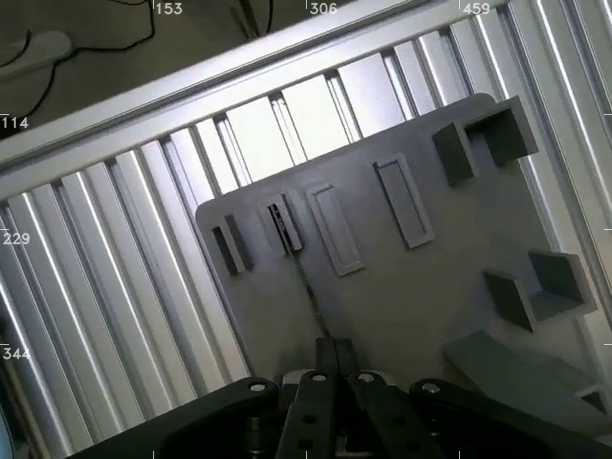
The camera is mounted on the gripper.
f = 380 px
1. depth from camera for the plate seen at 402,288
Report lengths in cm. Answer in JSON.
{"result_cm": 24.2}
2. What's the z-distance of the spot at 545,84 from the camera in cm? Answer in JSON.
{"result_cm": 24.7}
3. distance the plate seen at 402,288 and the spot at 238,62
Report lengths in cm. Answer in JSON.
{"result_cm": 18.3}
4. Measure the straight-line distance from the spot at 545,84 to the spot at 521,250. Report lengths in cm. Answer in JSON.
{"result_cm": 11.1}
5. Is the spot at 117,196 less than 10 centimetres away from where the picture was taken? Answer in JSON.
{"result": false}
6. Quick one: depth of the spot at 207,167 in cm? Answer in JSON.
{"result_cm": 25.3}
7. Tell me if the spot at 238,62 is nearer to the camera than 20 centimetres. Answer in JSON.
{"result": false}
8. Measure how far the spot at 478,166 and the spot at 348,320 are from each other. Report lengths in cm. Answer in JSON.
{"result_cm": 13.0}
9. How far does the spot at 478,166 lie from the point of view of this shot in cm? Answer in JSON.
{"result_cm": 24.1}
